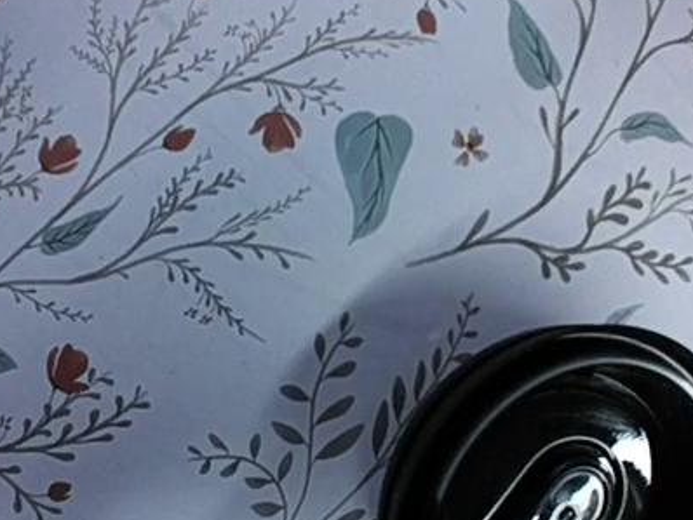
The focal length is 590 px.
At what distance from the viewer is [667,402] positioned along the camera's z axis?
0.114 m

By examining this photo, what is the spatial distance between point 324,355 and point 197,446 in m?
0.037

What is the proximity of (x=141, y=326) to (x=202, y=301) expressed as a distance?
1.6cm

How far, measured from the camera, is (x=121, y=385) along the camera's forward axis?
0.433 feet

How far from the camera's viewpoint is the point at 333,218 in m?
0.144

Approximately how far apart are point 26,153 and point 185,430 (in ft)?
0.264

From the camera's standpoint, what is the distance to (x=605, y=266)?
15.2 cm

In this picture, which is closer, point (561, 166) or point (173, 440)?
point (173, 440)

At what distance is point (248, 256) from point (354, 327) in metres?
0.030

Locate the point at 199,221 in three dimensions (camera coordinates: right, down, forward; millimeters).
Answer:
(-35, -9, 139)

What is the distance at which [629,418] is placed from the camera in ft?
0.385

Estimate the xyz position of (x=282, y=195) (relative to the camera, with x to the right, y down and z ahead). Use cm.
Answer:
(-1.5, -1.6, 14.3)

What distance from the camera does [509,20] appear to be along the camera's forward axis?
0.158 m

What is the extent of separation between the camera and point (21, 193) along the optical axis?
13.4cm

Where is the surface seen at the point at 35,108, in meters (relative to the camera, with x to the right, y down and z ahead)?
(-0.081, -0.040, 0.137)

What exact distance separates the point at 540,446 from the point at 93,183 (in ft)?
0.395

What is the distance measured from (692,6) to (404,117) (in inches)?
4.70

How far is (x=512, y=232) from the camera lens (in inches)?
5.89

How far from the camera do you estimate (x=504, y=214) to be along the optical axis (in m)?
0.150
